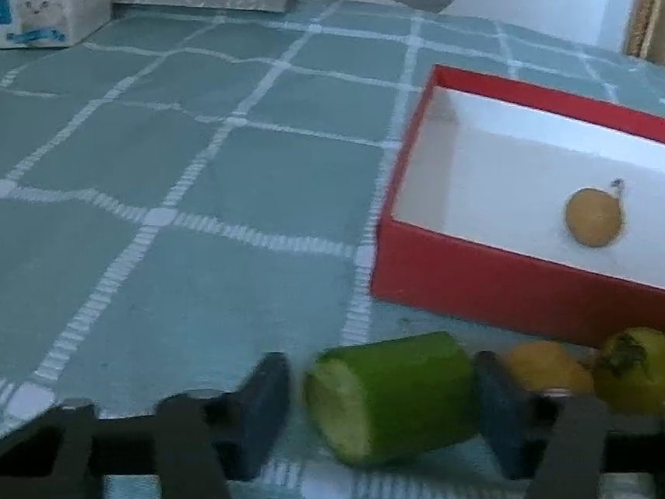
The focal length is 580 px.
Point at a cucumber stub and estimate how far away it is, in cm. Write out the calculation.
Position in the image: (395, 398)
Opposite edges: (382, 341), (401, 458)
Size in pixels = √((401 − 382)² + (458 − 341)²) = 119 px
Physical size ≈ 3.0 cm
Depth = focal length × physical size ÷ size in pixels = 580 × 3.0 ÷ 119 = 14.6 cm
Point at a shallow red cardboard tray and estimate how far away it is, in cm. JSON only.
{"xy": [444, 272], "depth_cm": 19.5}
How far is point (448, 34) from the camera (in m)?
0.553
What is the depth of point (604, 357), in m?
0.167
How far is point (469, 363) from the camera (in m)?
0.143
